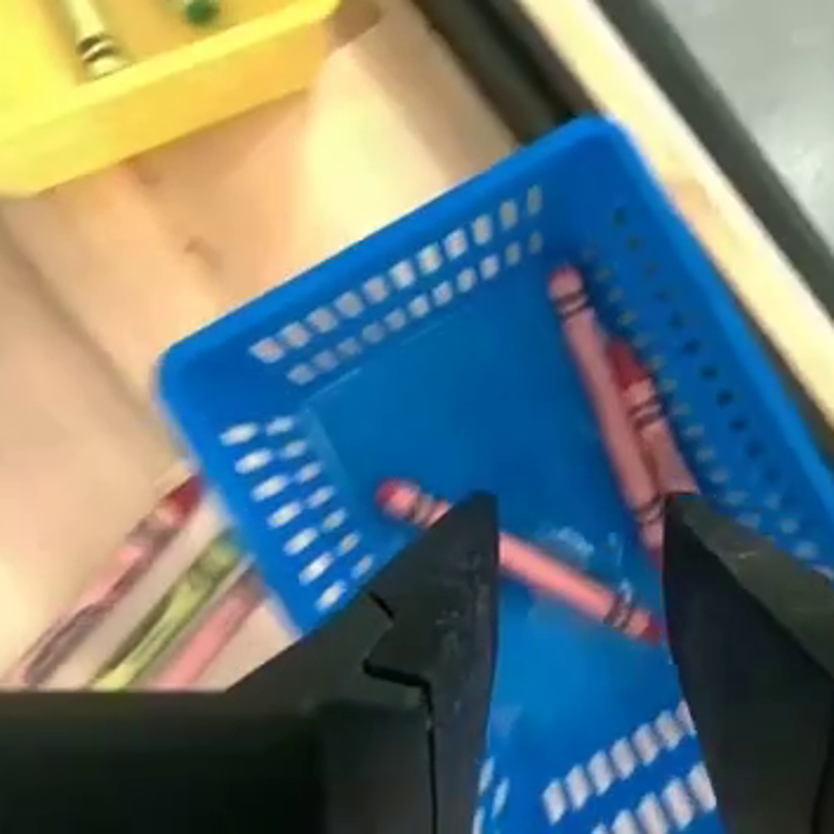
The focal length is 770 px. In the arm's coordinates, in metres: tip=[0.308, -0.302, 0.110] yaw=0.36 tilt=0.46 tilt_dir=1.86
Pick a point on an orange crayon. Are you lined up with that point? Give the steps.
Orange crayon: pixel (660, 448)
Where the gripper would land: (549, 508)
Offset right in the image ≈ 0.030 m
Offset up in the image ≈ 0.017 m
Image right, in the arm's axes = (cos(yaw), sin(yaw)) = (cos(0.36), sin(0.36)) = (0.936, 0.352)
Image up, in the arm's axes = (-sin(yaw), cos(yaw)) = (-0.352, 0.936)
Move = offset right × image right + offset up × image up = 0.030 × (0.936, 0.352) + 0.017 × (-0.352, 0.936) = (0.022, 0.026) m
Target = tip + move = (0.308, -0.302) + (0.022, 0.026) = (0.330, -0.276) m
Distance to move = √(0.022² + 0.026²) = 0.034 m
Lined up (within 0.02 m)? 0.034 ≥ 0.02, so no
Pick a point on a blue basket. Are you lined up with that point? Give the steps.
Blue basket: pixel (389, 373)
Where the gripper would land: (549, 508)
Offset right in the image ≈ -0.045 m
Offset up in the image ≈ 0.037 m
Image right, in the arm's axes = (cos(yaw), sin(yaw)) = (cos(0.36), sin(0.36)) = (0.936, 0.352)
Image up, in the arm's axes = (-sin(yaw), cos(yaw)) = (-0.352, 0.936)
Move = offset right × image right + offset up × image up = -0.045 × (0.936, 0.352) + 0.037 × (-0.352, 0.936) = (-0.055, 0.019) m
Target = tip + move = (0.308, -0.302) + (-0.055, 0.019) = (0.253, -0.283) m
Distance to move = √((-0.055)² + 0.019²) = 0.058 m
Lined up (within 0.02 m)? 0.058 ≥ 0.02, so no
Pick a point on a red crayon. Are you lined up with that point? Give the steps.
Red crayon: pixel (404, 502)
Where the gripper would land: (549, 508)
Offset right in the image ≈ -0.040 m
Offset up in the image ≈ 0.002 m
Image right, in the arm's axes = (cos(yaw), sin(yaw)) = (cos(0.36), sin(0.36)) = (0.936, 0.352)
Image up, in the arm's axes = (-sin(yaw), cos(yaw)) = (-0.352, 0.936)
Move = offset right × image right + offset up × image up = -0.040 × (0.936, 0.352) + 0.002 × (-0.352, 0.936) = (-0.038, -0.012) m
Target = tip + move = (0.308, -0.302) + (-0.038, -0.012) = (0.270, -0.314) m
Distance to move = √((-0.038)² + (-0.012)²) = 0.040 m
Lined up (within 0.02 m)? 0.040 ≥ 0.02, so no
